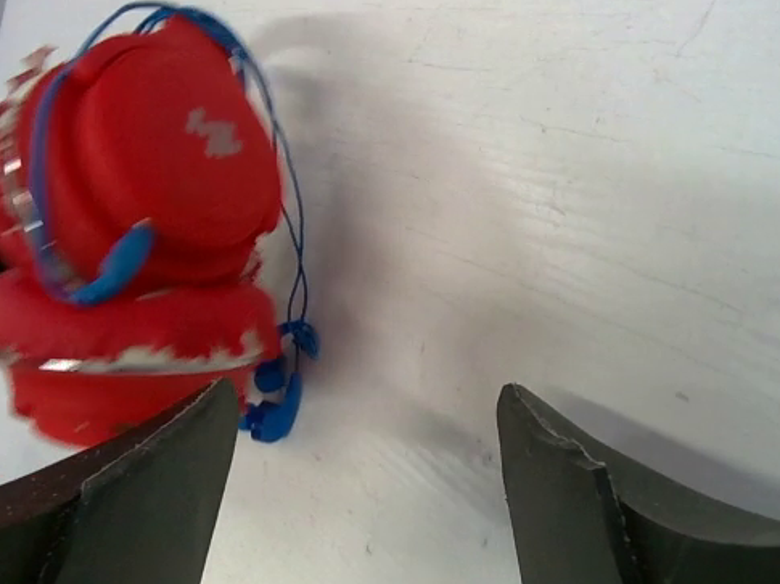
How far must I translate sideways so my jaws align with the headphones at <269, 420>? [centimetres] left by 3.9 cm
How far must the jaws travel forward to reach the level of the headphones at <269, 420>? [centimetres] 3.6 cm
